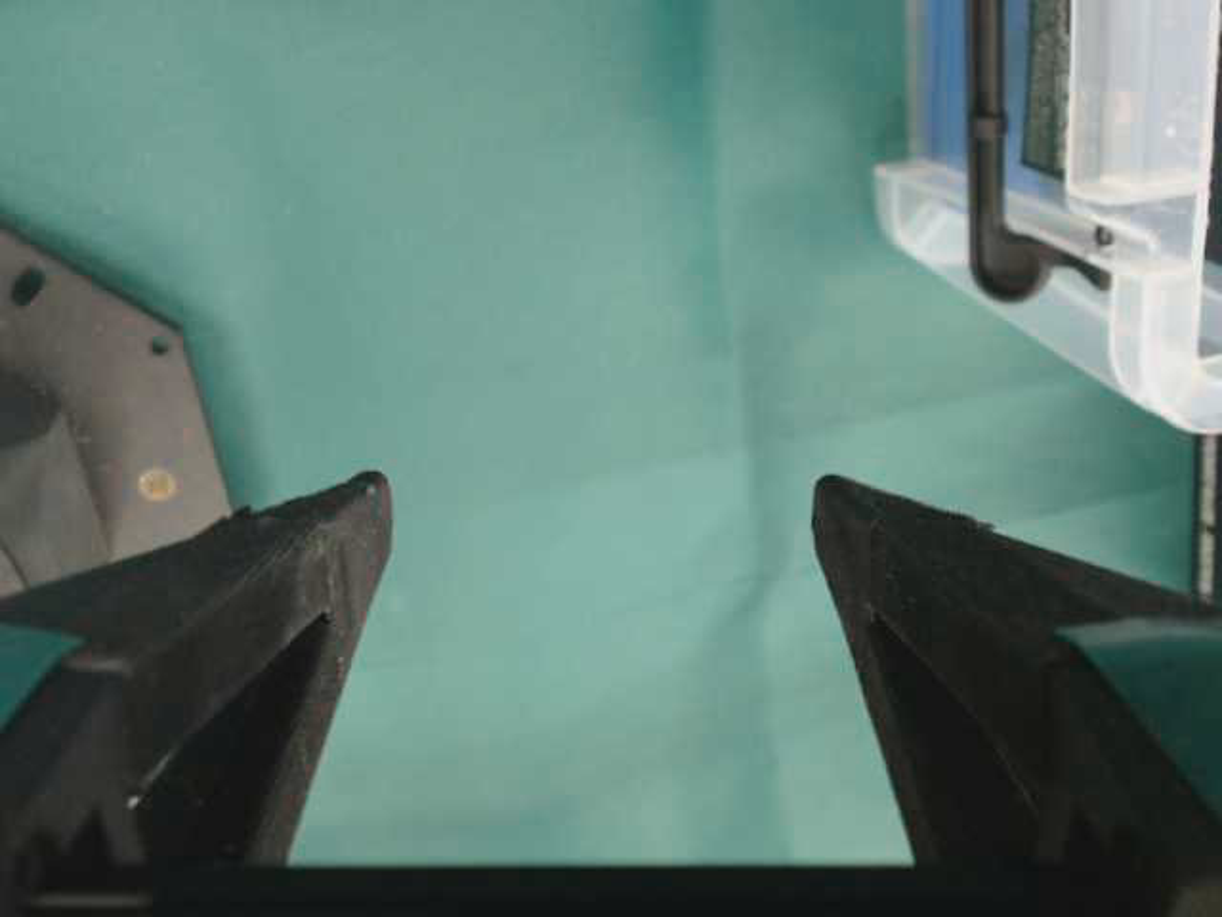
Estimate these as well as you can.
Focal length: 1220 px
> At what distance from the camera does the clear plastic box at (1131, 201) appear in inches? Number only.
10.1
